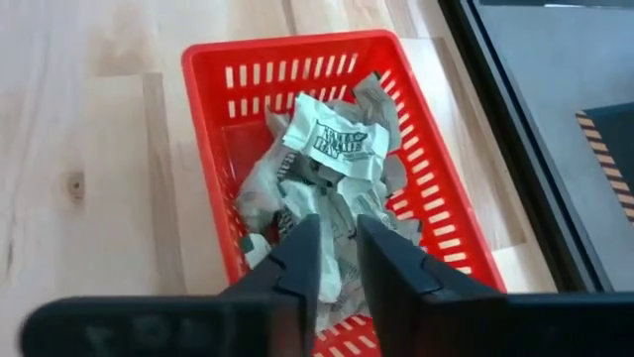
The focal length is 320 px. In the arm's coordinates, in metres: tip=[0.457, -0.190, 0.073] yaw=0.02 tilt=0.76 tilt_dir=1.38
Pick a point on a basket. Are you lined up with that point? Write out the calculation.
Basket: pixel (203, 118)
Spot straight below the gripper: (306, 262)
Gap right in the picture: about -0.055 m
Gap up in the picture: about 0.051 m
Picture right, in the arm's axes = (cos(yaw), sin(yaw)) = (cos(0.02), sin(0.02)) = (1.000, 0.020)
Picture up, in the arm's axes = (-sin(yaw), cos(yaw)) = (-0.020, 1.000)
Move = gap right * picture right + gap up * picture up = -0.055 * (1.000, 0.020) + 0.051 * (-0.020, 1.000) = (-0.056, 0.050) m
Goal = tip + move = (0.457, -0.190) + (-0.056, 0.050) = (0.401, -0.140) m
Length of the move = sqrt((-0.056)^2 + 0.050^2) = 0.075 m
Lined up (within 0.02 m)? 0.075 >= 0.02, so no
